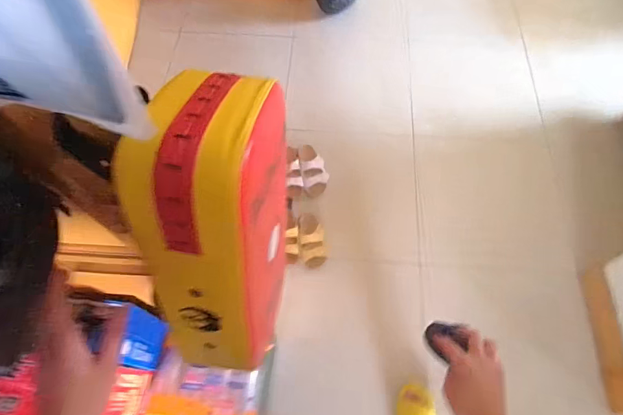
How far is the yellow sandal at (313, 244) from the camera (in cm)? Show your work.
Edge pixels: (311, 213), (313, 268)
Physical size ≈ 21.1 cm
Apparent size = √((313 - 311)² + (268 - 213)²) = 55 px
Focal length ≈ 400 px
Distance = focal length × physical size / apparent size = 400 × 21.1 / 55 = 153.5 cm
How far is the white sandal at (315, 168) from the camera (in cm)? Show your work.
Edge pixels: (308, 145), (314, 197)
Physical size ≈ 21.9 cm
Apparent size = √((314 - 308)² + (197 - 145)²) = 52 px
Distance = focal length × physical size / apparent size = 400 × 21.9 / 52 = 168.5 cm
